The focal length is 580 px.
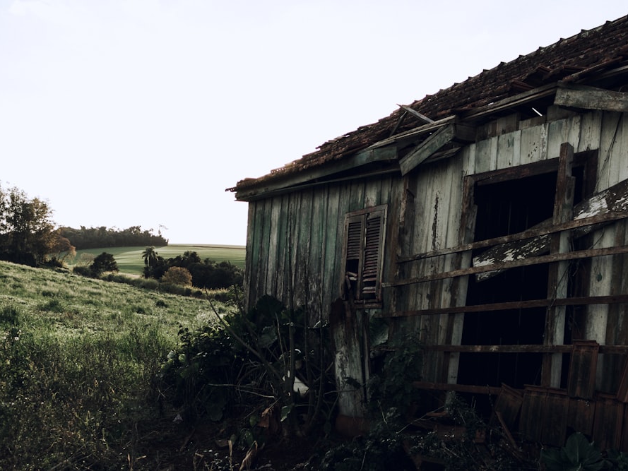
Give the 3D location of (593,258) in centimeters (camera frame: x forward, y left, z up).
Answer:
(462, -220, -18)

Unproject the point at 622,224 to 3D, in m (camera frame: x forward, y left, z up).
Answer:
(4.45, -2.33, 0.09)

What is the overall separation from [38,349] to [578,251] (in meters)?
7.34

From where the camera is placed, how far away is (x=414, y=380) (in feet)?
18.4

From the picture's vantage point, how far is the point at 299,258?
8404 millimetres

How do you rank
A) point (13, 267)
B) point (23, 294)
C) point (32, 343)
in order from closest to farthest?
point (32, 343) < point (23, 294) < point (13, 267)

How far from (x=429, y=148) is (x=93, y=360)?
16.4ft

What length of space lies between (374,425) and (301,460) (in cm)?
98

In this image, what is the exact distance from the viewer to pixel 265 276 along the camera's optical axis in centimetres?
921

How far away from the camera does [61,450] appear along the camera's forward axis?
5496mm

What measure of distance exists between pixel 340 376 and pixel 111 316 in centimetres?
1334

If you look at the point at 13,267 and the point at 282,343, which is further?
the point at 13,267

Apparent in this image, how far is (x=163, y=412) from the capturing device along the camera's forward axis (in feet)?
23.7

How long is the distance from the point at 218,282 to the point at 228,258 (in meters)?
23.7

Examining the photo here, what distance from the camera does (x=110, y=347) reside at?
841cm

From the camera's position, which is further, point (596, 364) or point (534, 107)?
point (534, 107)

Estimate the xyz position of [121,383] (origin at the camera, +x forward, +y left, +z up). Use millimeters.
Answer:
(7320, 2428, -1858)

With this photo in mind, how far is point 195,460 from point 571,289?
394 centimetres

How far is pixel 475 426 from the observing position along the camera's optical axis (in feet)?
14.5

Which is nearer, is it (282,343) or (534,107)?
(534,107)

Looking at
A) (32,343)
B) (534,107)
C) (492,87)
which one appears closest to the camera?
(534,107)

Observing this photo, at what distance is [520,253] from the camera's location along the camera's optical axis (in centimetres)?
499

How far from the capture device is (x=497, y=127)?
570 centimetres
